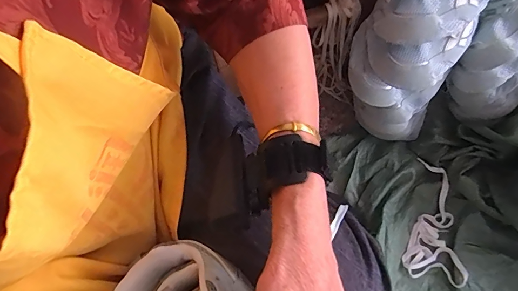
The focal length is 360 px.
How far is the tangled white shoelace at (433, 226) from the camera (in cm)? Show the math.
Edges: (432, 165), (415, 278)
Real span ≈ 24.0 cm
Span in pixels = √((432 - 415)² + (278 - 165)²) = 114 px
Depth = focal length × real span / span in pixels = 360 × 24.0 / 114 = 75.8 cm
